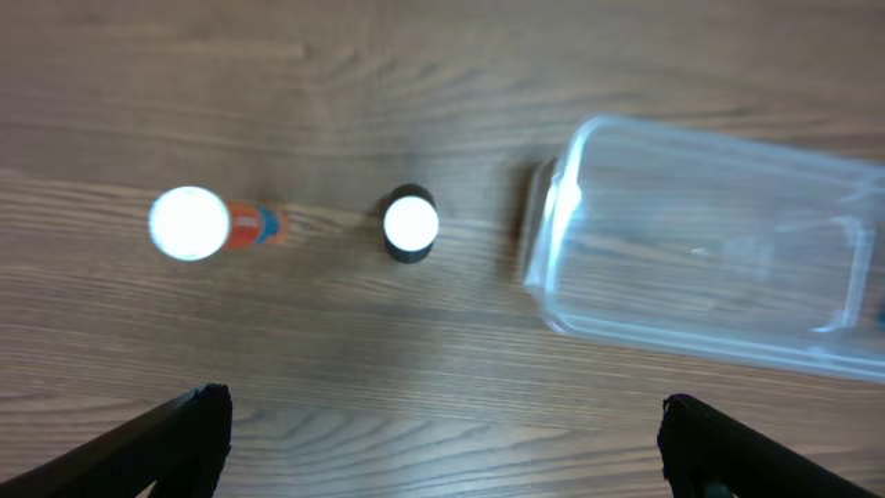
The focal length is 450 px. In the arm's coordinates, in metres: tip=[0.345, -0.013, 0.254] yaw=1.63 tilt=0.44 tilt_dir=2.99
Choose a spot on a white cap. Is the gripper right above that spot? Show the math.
White cap: at (188, 219)
Spot straight below the gripper: (410, 284)
Gap right in the image ≈ -0.107 m
Gap up in the image ≈ 0.044 m
Image right, in the arm's axes = (cos(yaw), sin(yaw)) = (cos(1.63), sin(1.63)) = (-0.059, 0.998)
Image up, in the arm's axes = (-sin(yaw), cos(yaw)) = (-0.998, -0.059)
Move = gap right × image right + gap up × image up = -0.107 × (-0.059, 0.998) + 0.044 × (-0.998, -0.059) = (-0.038, -0.109) m
Target = tip + move = (0.345, -0.013) + (-0.038, -0.109) = (0.307, -0.122) m
Distance to move = √((-0.038)² + (-0.109)²) = 0.115 m
Lined up (within 0.02 m)? 0.115 ≥ 0.02, so no
